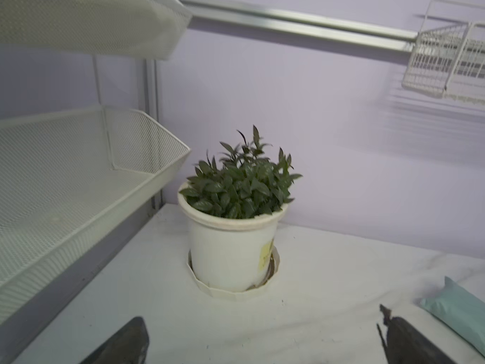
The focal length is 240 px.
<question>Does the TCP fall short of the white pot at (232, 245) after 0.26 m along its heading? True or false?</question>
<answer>false</answer>
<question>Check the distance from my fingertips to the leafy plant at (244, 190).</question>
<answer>0.227 m</answer>
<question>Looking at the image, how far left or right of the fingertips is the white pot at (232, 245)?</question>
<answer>0.051 m left</answer>
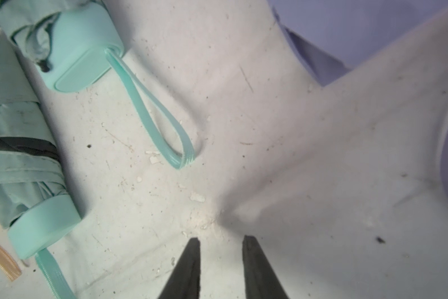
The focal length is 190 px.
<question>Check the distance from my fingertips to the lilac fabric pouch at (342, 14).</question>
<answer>0.100 m</answer>
